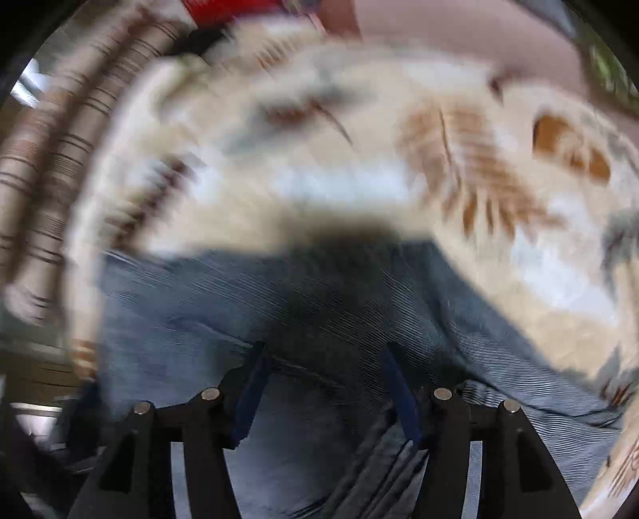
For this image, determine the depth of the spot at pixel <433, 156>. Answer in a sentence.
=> From the viewpoint of this photo, the spot at pixel <433, 156> is 6.1 in away.
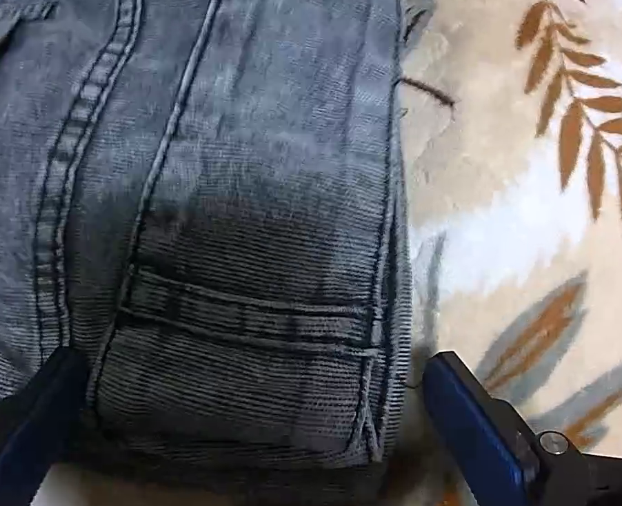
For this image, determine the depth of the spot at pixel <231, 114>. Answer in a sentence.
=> From the viewpoint of this photo, the spot at pixel <231, 114> is 4.8 in away.
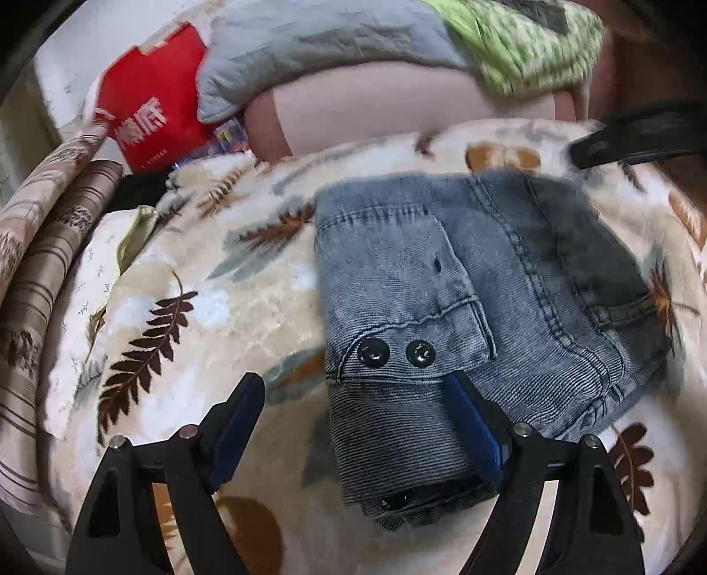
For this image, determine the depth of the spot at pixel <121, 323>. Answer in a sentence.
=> From the viewpoint of this photo, the spot at pixel <121, 323> is 7.7 in away.
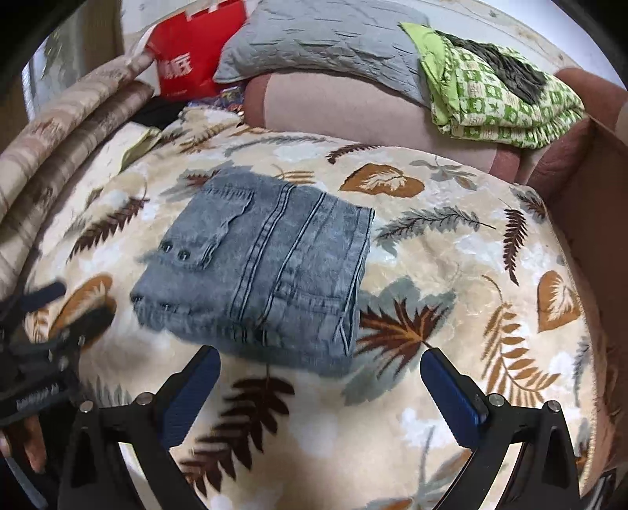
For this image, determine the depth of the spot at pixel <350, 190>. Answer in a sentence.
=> From the viewpoint of this photo, the spot at pixel <350, 190> is 14.4 in away.
